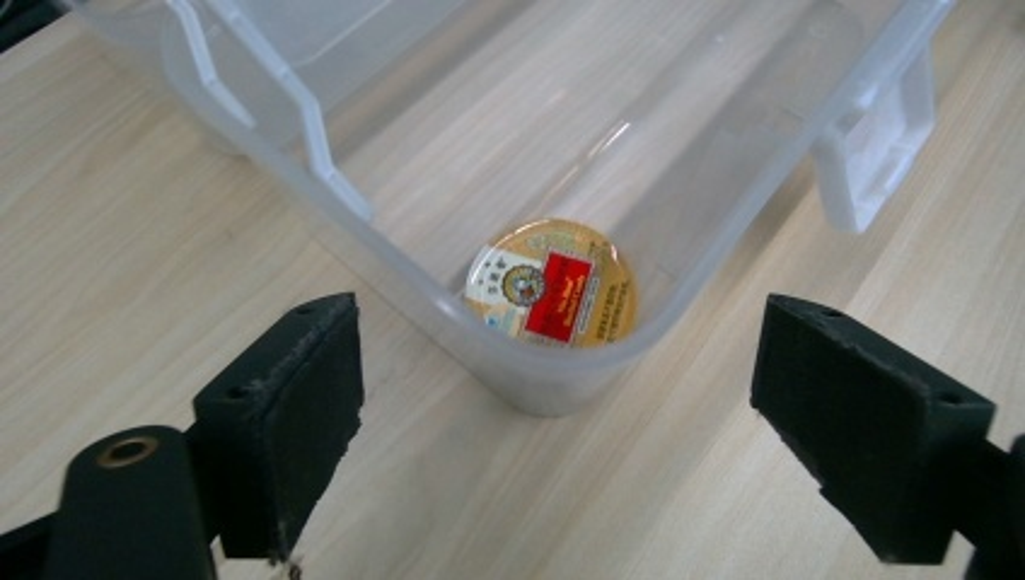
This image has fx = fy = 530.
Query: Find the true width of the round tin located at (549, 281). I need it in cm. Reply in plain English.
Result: Looks like 6.7 centimetres.
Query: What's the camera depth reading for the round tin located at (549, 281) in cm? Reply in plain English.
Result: 21.4 centimetres or so.
